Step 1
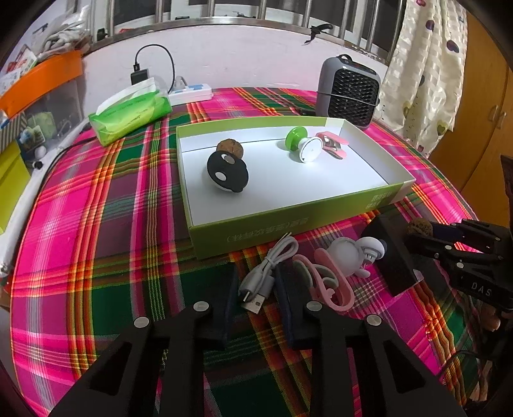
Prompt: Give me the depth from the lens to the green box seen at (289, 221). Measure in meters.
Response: Approx. 0.130 m

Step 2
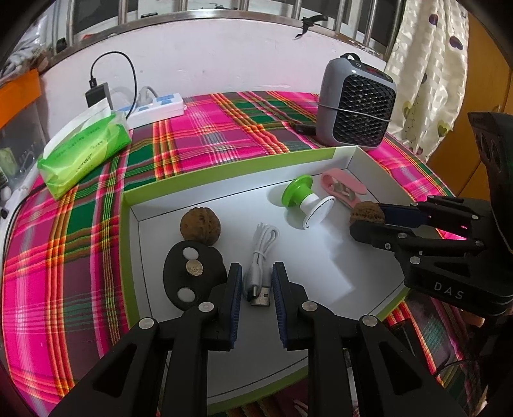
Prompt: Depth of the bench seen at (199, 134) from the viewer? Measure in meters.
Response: Approx. 0.245 m

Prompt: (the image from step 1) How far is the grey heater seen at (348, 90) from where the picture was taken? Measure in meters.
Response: Approx. 0.249 m

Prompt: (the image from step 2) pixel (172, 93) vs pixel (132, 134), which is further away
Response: Pixel (172, 93)

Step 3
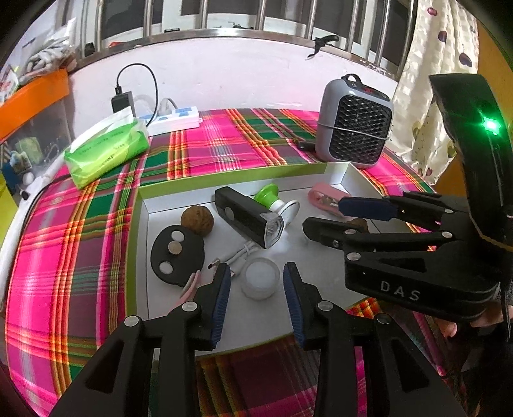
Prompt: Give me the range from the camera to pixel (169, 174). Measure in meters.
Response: Approx. 0.222 m

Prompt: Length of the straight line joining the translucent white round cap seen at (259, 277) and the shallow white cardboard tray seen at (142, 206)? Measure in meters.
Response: Approx. 0.125 m

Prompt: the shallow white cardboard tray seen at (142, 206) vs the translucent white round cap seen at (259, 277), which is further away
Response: The shallow white cardboard tray

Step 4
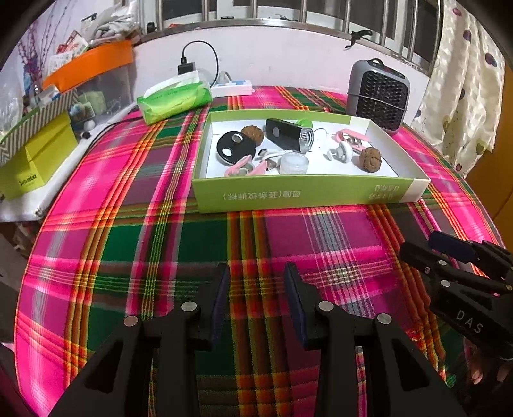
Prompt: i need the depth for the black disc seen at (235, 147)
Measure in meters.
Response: Approx. 0.190 m

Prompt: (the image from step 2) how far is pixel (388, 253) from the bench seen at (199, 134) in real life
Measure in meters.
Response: Approx. 0.265 m

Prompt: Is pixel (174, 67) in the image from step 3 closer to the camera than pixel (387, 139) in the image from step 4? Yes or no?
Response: No

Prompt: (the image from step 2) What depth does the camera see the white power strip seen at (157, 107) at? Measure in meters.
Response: Approx. 0.258 m

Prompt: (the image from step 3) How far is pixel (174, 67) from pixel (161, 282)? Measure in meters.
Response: Approx. 0.471 m

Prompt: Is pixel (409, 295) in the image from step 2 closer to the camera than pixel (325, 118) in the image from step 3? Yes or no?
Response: Yes

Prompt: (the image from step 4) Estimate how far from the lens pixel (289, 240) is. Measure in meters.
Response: Approx. 0.145 m

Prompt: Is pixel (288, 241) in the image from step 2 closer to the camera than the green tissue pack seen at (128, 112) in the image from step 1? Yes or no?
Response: Yes

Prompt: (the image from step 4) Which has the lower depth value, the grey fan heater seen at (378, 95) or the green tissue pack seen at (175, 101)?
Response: The grey fan heater

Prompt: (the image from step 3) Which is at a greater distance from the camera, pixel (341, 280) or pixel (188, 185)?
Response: Pixel (188, 185)

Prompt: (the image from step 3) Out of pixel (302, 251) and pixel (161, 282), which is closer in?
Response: Pixel (161, 282)

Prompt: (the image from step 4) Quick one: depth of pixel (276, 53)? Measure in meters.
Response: Approx. 0.418 m

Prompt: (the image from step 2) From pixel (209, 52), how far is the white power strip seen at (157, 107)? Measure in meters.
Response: Approx. 0.206 m

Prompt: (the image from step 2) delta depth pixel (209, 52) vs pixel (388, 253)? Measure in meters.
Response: Approx. 0.168 m

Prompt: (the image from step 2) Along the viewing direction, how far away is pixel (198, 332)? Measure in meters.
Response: Approx. 0.060 m

